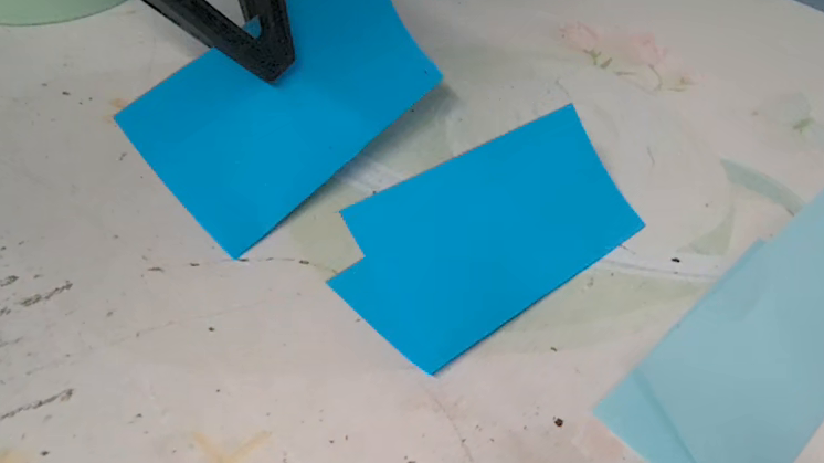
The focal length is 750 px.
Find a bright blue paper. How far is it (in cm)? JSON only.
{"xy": [243, 146], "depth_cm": 29.1}
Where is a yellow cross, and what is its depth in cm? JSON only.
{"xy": [221, 460], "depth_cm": 23.1}
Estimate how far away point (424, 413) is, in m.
0.25
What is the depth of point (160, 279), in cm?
27.4
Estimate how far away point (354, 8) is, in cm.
29.3
